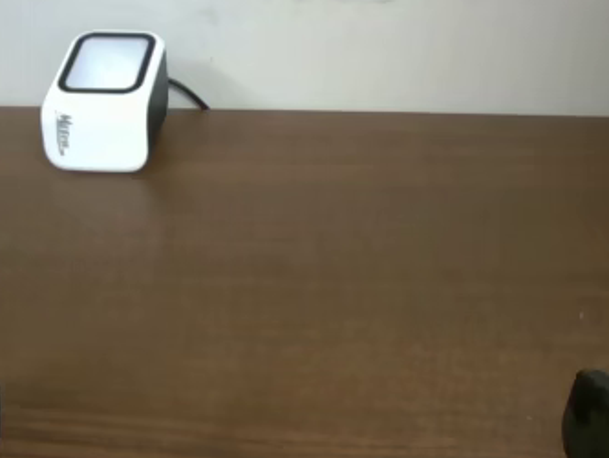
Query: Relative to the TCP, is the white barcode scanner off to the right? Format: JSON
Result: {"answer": false}
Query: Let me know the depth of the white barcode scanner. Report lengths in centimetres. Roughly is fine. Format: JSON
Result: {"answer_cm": 49}
